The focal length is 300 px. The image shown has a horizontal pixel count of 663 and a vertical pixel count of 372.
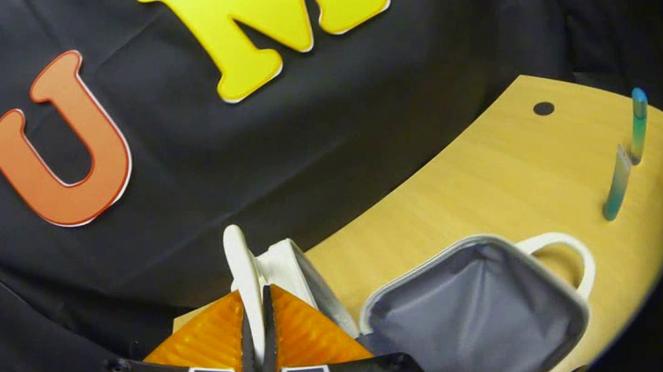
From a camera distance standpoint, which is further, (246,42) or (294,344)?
(246,42)

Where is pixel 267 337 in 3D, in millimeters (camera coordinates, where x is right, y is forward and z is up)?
(-20, 93, -64)

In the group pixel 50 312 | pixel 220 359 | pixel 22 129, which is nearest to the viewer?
pixel 220 359

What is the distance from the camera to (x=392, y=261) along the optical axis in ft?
1.485

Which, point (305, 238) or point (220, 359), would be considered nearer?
point (220, 359)

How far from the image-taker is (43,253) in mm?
341

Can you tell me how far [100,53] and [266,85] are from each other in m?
0.265

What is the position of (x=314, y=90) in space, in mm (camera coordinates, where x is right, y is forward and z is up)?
(-22, 417, 162)

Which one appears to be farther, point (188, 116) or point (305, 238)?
point (305, 238)

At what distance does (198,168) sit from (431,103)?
43.1 cm

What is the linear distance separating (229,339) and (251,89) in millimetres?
378

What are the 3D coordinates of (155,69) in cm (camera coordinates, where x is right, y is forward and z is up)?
(-24.1, 32.5, 18.8)

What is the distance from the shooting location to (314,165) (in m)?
0.470

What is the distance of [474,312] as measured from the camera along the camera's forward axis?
31.4 centimetres

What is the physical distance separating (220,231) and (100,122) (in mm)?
283

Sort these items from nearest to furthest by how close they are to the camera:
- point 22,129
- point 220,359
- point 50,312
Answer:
point 220,359 → point 22,129 → point 50,312

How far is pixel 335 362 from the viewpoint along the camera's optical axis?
0.255 feet

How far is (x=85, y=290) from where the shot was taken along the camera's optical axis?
1.324 feet

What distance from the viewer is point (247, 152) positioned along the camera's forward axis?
0.422 meters

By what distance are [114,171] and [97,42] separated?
0.775 ft

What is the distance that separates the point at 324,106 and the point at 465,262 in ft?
1.089

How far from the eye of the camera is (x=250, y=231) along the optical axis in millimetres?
480

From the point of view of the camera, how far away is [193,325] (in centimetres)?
9.2
